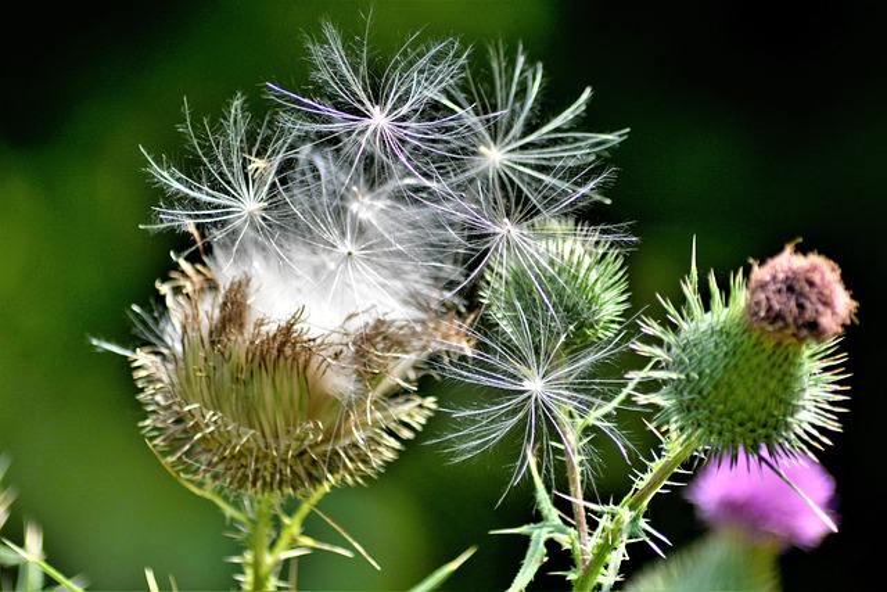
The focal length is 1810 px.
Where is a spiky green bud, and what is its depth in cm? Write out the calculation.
Pixel: (742, 372)
Opposite edges: (643, 320), (839, 423)
Apparent size = √((839 - 643)² + (423 - 320)²) = 221 px
True size ≈ 3.6 cm
Distance = focal length · true size / apparent size = 1810 · 3.6 / 221 = 29.5 cm
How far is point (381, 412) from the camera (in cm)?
31.9
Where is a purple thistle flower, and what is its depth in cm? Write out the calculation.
Pixel: (767, 499)
Opposite edges: (690, 487), (833, 515)
Apparent size = √((833 - 690)² + (515 - 487)²) = 146 px
True size ≈ 2.3 cm
Distance = focal length · true size / apparent size = 1810 · 2.3 / 146 = 28.5 cm
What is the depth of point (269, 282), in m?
0.324
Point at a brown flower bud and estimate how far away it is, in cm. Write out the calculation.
Pixel: (798, 297)
Opposite edges: (749, 287), (855, 309)
Apparent size = √((855 - 749)² + (309 - 287)²) = 108 px
True size ≈ 1.8 cm
Distance = focal length · true size / apparent size = 1810 · 1.8 / 108 = 30.2 cm
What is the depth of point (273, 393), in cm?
31.3
